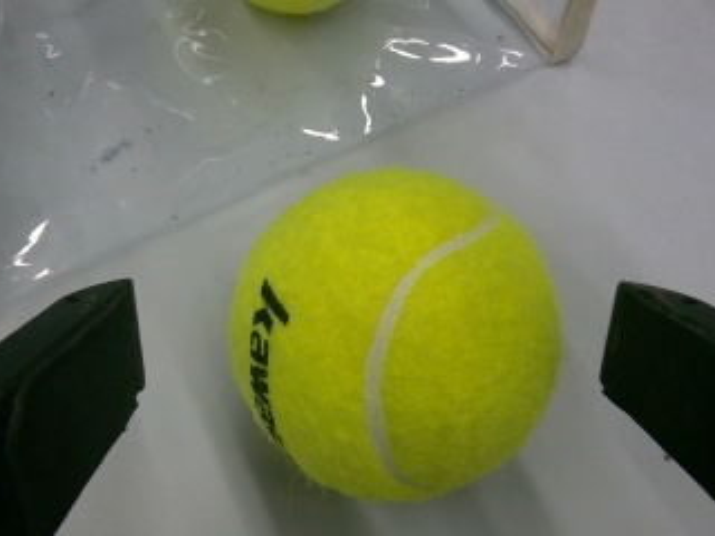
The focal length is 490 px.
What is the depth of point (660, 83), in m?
0.17
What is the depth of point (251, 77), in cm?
17.3
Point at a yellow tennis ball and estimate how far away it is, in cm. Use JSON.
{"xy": [398, 329], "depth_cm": 7.3}
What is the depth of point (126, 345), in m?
0.08
